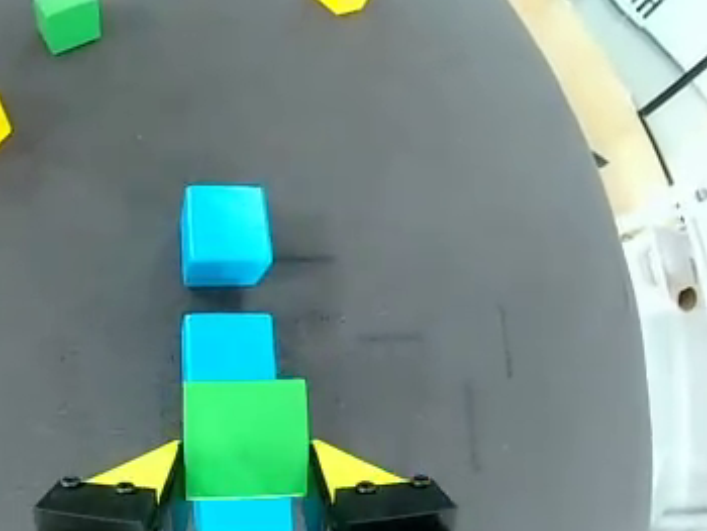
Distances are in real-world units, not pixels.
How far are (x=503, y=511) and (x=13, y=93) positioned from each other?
335 mm

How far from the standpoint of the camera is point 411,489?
7.7 cm

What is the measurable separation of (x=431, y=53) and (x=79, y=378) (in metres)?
0.306

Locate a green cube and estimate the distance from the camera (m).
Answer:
[245, 435], 0.089 m

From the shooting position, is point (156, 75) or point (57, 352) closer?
point (57, 352)

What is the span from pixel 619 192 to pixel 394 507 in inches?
93.48

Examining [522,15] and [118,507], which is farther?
[522,15]

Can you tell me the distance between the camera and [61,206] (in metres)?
0.149

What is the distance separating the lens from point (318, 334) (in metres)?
0.178

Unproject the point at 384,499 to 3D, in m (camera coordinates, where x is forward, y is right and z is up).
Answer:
(0.074, 0.008, -0.045)

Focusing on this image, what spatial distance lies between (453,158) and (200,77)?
15.3 centimetres

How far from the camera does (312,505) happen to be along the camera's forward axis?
90mm

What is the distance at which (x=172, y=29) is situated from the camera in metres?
0.206

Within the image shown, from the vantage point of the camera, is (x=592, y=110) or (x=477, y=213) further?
(x=592, y=110)

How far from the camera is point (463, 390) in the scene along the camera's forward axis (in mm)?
199

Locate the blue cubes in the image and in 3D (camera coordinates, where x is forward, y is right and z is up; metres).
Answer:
(225,233), at (0.145, -0.045, 0.012)

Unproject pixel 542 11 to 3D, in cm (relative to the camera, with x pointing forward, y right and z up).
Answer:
(256.1, 151.5, 187.7)

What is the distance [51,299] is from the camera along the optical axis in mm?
135

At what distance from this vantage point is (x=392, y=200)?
0.220 meters
